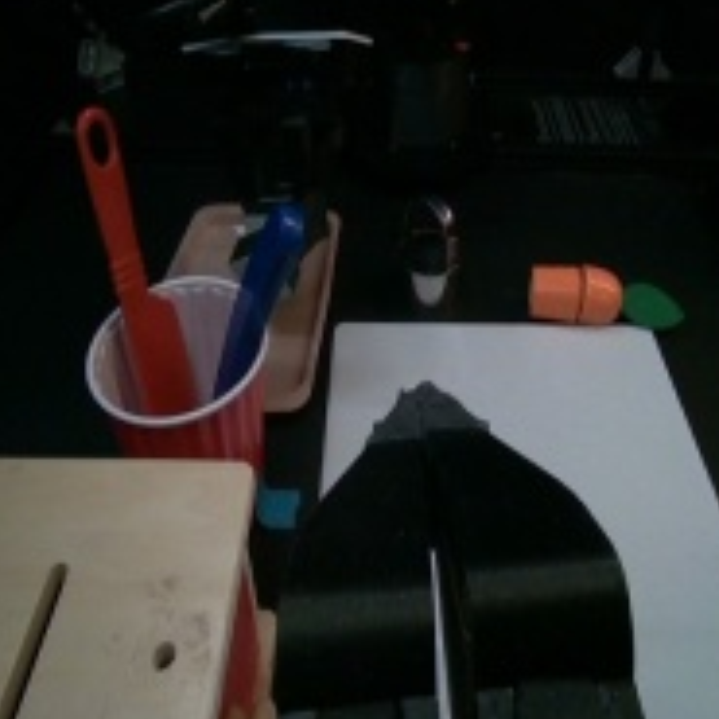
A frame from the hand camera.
Input: Please compute the straight-line distance between the wooden box near (68, 619) and the orange toy near (577, 293). Roughly is fine.
Output: 330 millimeters
Input: Please compute the straight-line distance between the green toy near (647, 308) and the red knife near (102, 192). Roughly is fine.
Output: 359 millimeters
Input: Please compute the straight-line distance between pixel (596, 460) and pixel (165, 215). Roughly is fine.
Output: 384 millimeters
Input: Please compute the straight-line distance between pixel (363, 678) and pixel (413, 577). Roughly is fine.
Output: 21 millimeters
Input: Please compute the straight-line distance between pixel (5, 569) and pixel (557, 141). Roughly is fine.
Output: 497 millimeters
Input: The wooden box near (68, 619) — depth? Roughly is fine.
Output: 213 millimeters
Input: I'd like the distance from the camera to the green toy near (647, 308). Roughly is fine.
Output: 423 millimeters
Input: Work out how far the orange toy near (577, 293) is from the camera's viewpoint. Roughly is fine.
Output: 405 millimeters
